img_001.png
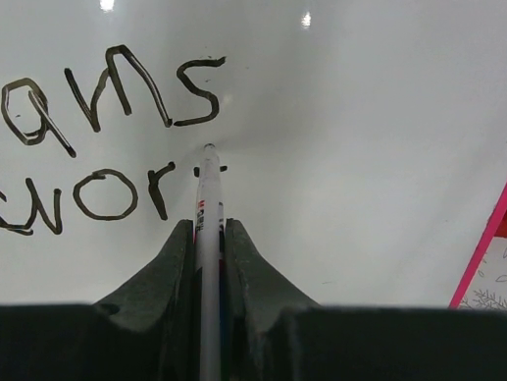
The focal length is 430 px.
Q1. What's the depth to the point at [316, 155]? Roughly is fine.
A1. Approx. 20 cm.

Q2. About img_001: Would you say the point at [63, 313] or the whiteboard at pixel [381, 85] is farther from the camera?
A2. The whiteboard at pixel [381, 85].

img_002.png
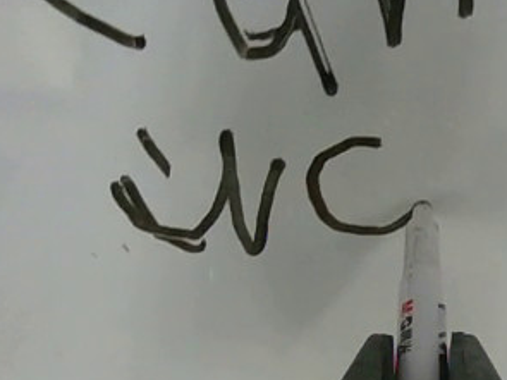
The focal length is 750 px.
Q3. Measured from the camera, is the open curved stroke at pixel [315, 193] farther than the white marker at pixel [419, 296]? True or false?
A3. True.

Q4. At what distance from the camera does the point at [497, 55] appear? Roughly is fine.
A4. Approx. 16 cm.

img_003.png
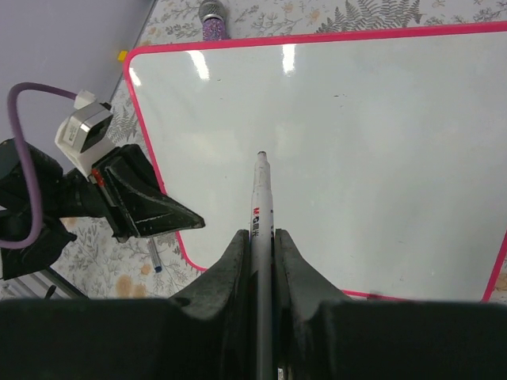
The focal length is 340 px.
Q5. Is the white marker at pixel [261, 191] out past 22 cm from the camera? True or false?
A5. False.

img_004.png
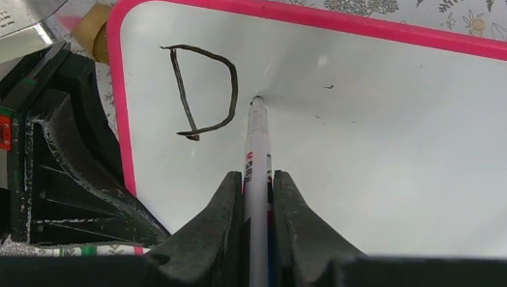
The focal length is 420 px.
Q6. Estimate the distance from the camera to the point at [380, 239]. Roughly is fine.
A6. Approx. 23 cm.

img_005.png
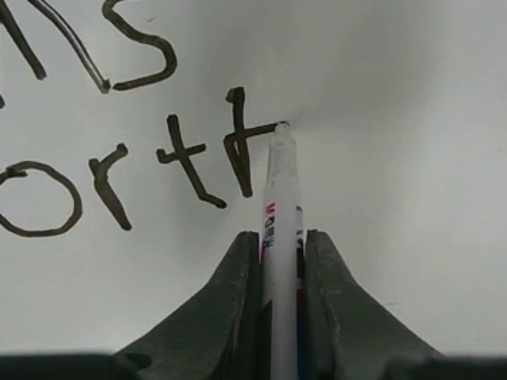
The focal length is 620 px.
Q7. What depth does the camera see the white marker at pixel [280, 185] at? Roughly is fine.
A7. Approx. 16 cm.

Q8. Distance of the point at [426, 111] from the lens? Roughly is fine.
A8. Approx. 19 cm.

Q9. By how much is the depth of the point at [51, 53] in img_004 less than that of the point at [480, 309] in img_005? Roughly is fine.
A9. 4 cm.

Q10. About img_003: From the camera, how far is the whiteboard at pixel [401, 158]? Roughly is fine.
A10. Approx. 27 cm.

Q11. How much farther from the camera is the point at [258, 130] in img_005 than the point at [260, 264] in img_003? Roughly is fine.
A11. 7 cm.

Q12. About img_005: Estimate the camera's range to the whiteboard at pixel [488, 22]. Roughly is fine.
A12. Approx. 17 cm.

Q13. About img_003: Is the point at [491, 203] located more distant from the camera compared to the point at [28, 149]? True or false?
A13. False.

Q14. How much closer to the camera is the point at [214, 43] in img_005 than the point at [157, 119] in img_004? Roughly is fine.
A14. 4 cm.

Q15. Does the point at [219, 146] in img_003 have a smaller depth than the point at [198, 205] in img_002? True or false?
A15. False.

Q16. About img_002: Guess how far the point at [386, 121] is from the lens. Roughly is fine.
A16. Approx. 17 cm.

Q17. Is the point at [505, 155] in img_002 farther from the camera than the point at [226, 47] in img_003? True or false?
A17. False.

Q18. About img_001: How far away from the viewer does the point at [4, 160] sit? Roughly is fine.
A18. Approx. 18 cm.

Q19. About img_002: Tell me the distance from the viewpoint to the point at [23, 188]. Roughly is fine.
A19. Approx. 19 cm.

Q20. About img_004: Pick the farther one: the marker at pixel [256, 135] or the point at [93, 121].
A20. The point at [93, 121].

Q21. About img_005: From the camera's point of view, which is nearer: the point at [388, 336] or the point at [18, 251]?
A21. The point at [388, 336].

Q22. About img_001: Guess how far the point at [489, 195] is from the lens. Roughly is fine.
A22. Approx. 23 cm.

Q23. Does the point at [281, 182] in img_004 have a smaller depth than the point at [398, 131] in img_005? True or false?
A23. True.

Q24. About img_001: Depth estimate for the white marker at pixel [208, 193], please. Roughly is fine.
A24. Approx. 15 cm.

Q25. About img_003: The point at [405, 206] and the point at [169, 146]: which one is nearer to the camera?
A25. The point at [405, 206].

